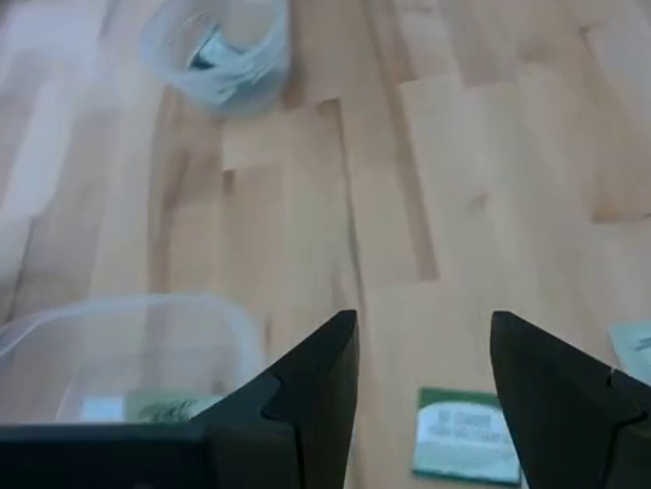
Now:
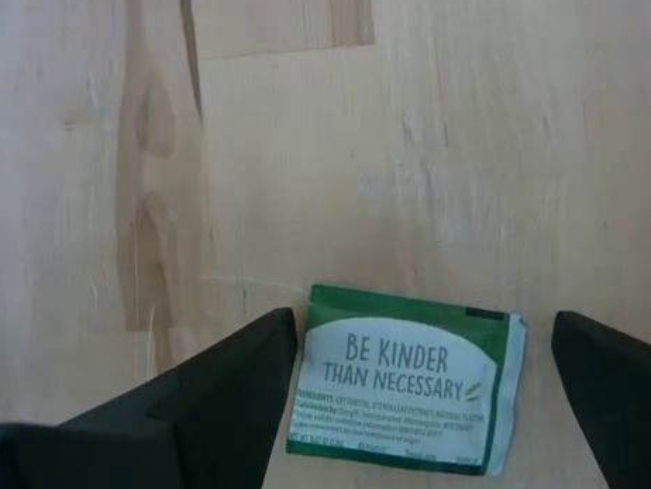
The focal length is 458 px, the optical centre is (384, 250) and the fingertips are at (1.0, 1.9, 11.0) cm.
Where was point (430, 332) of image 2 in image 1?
[480, 407]
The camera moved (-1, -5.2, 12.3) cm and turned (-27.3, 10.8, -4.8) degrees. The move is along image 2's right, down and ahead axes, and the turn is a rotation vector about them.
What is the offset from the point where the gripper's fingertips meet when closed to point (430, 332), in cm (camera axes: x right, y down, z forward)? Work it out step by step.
In image 1: (480, 407)
Lens distortion: small
Corrected for the turn = (480, 407) rotated by (27.3, -10.8, 4.8) degrees = (385, 185)
Shift in y = 185 - 332 = -147 px
Pixels from centre = 185 - 250 = -65 px
Depth = (focal length * move down - pixels from centre * move ahead) / shift = (458 * (-5.2) - (-65) * 12.3) / (-147) = (-2381.6 - (-799.5)) / (-147) = -1582.1 / (-147) = 10.8 cm
Right of the camera = (x - centre x) * depth / focal length = (430 - 384) * 10.8 / 458 = 1.1 cm
Down from the camera = (y - centre y) * depth / focal length = (332 - 250) * 10.8 / 458 = 1.9 cm
From the fingertips = (right, down, depth) - fingertips = (1.1, 1.9, 10.8) - (1.0, 1.9, 11.0) = (0.1, 0.0, -0.2) cm
Between the fingers? yes
